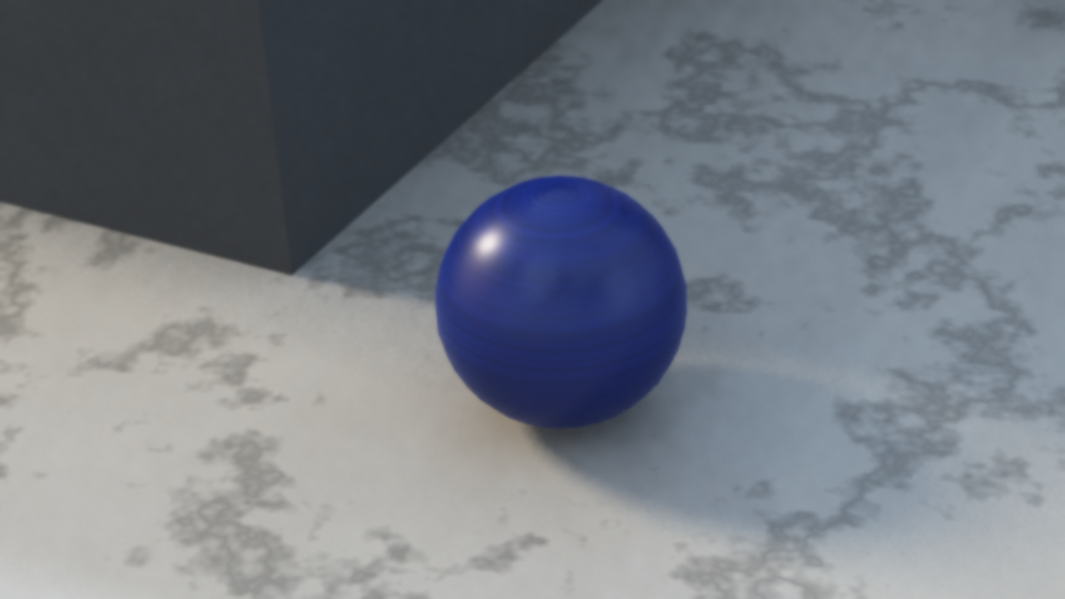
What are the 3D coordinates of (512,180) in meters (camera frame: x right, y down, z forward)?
(-0.004, -0.025, 0.421)

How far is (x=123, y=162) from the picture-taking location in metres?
0.398

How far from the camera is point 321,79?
386 millimetres

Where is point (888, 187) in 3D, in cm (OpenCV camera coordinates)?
(7.3, -2.3, 41.2)

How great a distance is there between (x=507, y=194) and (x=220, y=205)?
8.2 cm

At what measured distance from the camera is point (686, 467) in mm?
335

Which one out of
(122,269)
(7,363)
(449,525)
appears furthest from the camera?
(122,269)

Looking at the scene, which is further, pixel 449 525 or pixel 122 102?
pixel 122 102

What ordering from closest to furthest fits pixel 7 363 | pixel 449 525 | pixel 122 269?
pixel 449 525
pixel 7 363
pixel 122 269

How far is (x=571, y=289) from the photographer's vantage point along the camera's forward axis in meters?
0.319

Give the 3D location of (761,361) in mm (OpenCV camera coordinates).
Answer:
(41, 11, 361)

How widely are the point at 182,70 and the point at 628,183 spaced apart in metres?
0.097

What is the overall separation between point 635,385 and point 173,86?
0.114 meters

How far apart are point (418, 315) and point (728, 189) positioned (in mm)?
76

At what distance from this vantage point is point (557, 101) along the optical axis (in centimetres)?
45.1

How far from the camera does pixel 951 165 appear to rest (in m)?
0.419

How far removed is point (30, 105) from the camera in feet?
1.320

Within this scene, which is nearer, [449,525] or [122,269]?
[449,525]

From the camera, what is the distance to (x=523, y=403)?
12.91 inches

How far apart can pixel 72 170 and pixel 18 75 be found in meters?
0.022

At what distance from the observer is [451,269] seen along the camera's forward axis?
0.330m

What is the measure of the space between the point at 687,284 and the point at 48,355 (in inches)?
4.76

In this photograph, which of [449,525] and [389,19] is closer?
[449,525]
